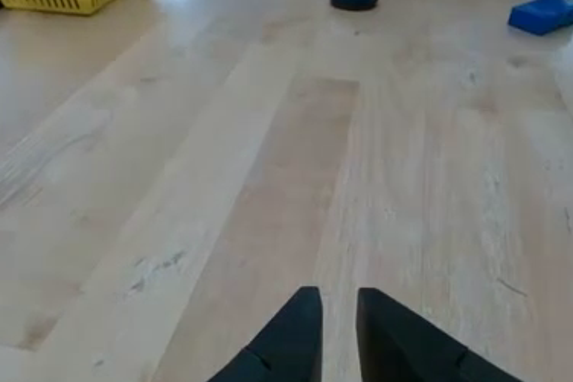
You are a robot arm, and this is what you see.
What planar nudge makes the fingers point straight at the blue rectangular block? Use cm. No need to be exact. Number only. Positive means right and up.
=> (21, 8)
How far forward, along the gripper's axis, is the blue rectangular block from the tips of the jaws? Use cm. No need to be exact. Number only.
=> 36
